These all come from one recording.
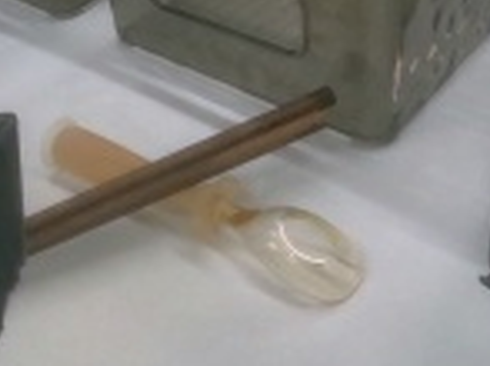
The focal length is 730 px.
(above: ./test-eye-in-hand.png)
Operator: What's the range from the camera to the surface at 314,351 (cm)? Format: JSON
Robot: {"estimate_cm": 22.3}
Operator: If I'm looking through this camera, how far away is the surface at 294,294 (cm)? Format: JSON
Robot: {"estimate_cm": 23.8}
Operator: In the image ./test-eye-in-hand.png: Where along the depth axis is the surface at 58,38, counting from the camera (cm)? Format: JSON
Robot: {"estimate_cm": 35.7}
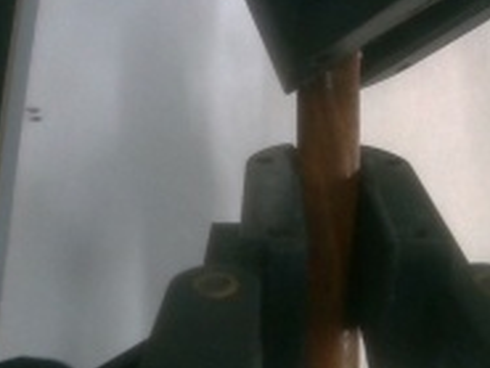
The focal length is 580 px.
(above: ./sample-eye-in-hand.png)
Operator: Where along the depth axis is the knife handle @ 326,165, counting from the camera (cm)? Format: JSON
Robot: {"estimate_cm": 8.6}
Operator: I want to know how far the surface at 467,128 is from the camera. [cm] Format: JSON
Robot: {"estimate_cm": 18.0}
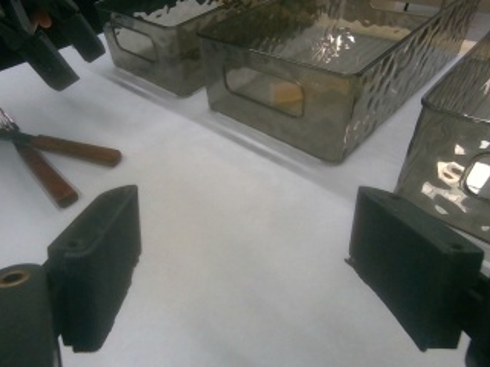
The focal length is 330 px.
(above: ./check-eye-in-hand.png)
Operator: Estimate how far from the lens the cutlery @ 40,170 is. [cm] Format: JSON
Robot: {"estimate_cm": 27.2}
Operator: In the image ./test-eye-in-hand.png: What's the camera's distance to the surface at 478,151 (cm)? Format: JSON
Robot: {"estimate_cm": 28.0}
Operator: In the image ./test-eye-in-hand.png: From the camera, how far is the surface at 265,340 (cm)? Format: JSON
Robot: {"estimate_cm": 22.6}
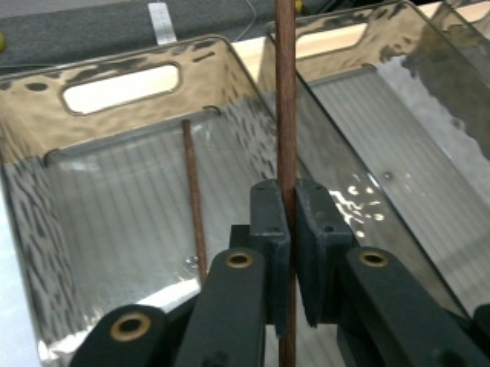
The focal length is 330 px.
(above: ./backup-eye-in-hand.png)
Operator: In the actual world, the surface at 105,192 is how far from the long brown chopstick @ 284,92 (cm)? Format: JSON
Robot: {"estimate_cm": 20.6}
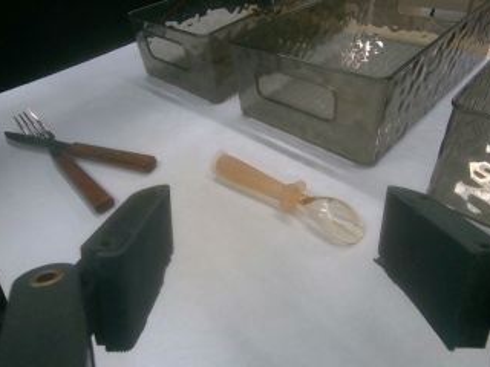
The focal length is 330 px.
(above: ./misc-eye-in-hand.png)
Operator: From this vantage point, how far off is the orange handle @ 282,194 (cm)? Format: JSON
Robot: {"estimate_cm": 24.3}
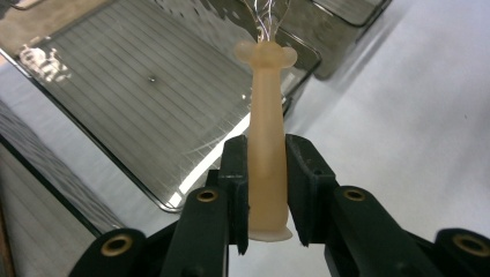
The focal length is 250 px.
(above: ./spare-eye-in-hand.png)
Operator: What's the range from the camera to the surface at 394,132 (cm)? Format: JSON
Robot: {"estimate_cm": 25.3}
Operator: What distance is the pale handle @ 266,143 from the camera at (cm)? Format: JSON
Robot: {"estimate_cm": 8.2}
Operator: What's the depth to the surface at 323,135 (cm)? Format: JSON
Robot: {"estimate_cm": 24.6}
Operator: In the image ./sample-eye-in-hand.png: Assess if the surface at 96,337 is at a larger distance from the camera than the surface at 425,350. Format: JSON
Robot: {"estimate": true}
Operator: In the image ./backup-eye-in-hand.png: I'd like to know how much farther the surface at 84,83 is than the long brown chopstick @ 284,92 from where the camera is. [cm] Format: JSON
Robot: {"estimate_cm": 14.3}
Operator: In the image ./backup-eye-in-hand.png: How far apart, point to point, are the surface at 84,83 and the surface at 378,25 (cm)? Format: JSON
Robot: {"estimate_cm": 26.5}
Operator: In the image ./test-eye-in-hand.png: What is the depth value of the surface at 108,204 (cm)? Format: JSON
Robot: {"estimate_cm": 24.4}
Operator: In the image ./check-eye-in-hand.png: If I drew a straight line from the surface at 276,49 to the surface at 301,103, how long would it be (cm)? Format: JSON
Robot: {"estimate_cm": 16.3}
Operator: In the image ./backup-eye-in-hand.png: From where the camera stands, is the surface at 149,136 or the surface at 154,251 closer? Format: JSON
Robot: {"estimate": "surface at 154,251"}
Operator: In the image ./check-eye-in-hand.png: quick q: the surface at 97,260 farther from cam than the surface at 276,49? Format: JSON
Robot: {"estimate": false}
